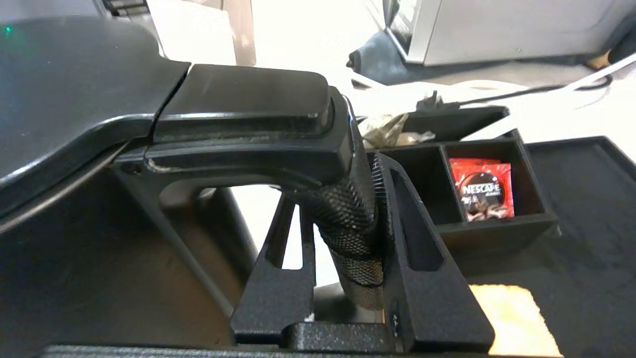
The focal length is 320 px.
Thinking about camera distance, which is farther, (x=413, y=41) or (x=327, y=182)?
(x=413, y=41)

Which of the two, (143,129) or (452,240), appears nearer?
(143,129)

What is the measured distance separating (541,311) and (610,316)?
0.059 meters

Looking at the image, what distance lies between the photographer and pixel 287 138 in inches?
3.16

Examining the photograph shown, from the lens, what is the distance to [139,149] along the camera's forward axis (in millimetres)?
78

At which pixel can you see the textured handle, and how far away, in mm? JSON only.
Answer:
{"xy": [355, 223], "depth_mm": 95}

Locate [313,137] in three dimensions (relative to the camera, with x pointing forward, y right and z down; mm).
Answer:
(81, -1, -12)

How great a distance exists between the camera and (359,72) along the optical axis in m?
0.501

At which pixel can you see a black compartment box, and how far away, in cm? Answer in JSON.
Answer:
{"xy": [489, 225], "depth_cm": 27.2}

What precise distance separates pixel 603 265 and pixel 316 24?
0.612 metres

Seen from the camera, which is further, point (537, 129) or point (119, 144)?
point (537, 129)

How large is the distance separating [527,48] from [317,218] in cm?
55.7

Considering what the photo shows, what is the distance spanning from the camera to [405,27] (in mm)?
461

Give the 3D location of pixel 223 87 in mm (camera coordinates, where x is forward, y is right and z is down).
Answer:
(86, -26, -26)

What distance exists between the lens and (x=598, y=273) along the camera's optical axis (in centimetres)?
31.0

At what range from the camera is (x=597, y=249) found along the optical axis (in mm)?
325

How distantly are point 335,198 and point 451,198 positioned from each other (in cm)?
23.5

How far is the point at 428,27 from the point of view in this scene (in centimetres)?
43.4

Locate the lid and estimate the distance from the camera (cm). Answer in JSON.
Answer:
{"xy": [74, 89], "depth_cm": 8.5}

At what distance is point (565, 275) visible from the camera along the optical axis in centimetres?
30.9
